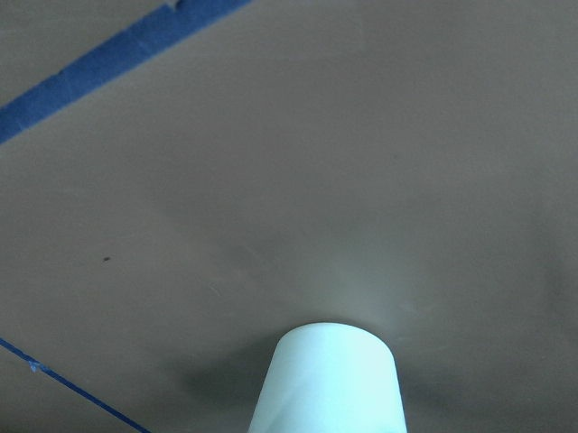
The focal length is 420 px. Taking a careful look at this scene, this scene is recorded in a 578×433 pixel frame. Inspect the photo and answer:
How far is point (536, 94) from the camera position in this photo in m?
0.110

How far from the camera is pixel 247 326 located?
20.8 centimetres

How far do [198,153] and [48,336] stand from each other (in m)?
0.183

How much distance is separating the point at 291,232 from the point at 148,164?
0.057m

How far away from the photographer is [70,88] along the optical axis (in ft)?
0.429

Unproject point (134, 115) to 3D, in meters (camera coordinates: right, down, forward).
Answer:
(-0.050, -0.033, 0.134)

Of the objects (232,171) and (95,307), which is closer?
(232,171)

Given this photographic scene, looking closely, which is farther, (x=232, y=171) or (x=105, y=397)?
(x=105, y=397)

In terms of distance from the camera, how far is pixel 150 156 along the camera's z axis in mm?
144

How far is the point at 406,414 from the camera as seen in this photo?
248mm

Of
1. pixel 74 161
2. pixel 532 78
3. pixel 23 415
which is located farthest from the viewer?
pixel 23 415

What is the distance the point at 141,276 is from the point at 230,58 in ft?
0.383

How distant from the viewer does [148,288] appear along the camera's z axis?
0.198 metres

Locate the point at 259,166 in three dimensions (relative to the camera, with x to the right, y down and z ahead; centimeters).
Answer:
(-1.0, -1.8, 14.0)

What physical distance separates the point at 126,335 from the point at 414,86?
20.0cm

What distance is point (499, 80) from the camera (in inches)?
4.30

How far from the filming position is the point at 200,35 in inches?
4.46

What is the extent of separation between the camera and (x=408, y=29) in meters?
0.104

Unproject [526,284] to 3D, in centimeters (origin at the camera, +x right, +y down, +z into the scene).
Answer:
(9.0, 2.5, 15.9)

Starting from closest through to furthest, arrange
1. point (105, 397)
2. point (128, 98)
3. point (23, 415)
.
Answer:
1. point (128, 98)
2. point (105, 397)
3. point (23, 415)

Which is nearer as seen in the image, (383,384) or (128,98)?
(128,98)

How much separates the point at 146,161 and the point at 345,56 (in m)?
0.076
